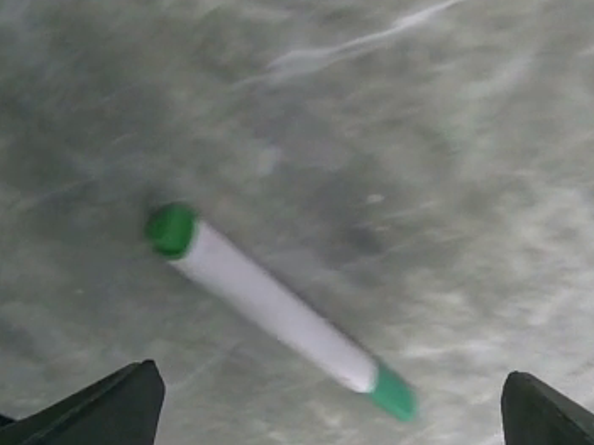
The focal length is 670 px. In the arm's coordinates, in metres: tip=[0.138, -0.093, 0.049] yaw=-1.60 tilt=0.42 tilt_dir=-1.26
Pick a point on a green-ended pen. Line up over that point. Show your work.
Green-ended pen: at (269, 308)
Where the gripper would land: (268, 256)
Gap right in the picture ≈ -0.003 m
Gap up in the picture ≈ -0.015 m
Picture right, in the arm's axes = (cos(yaw), sin(yaw)) = (cos(-1.60), sin(-1.60)) = (-0.029, -1.000)
Picture up, in the arm's axes = (-sin(yaw), cos(yaw)) = (1.000, -0.029)
Move = gap right * picture right + gap up * picture up = -0.003 * (-0.029, -1.000) + (-0.015) * (1.000, -0.029) = (-0.015, 0.003) m
Goal = tip + move = (0.138, -0.093) + (-0.015, 0.003) = (0.123, -0.090) m
Length of the move = sqrt((-0.015)^2 + 0.003^2) = 0.015 m
Lined up before the move (within 0.02 m)? 0.015 < 0.02, so yes
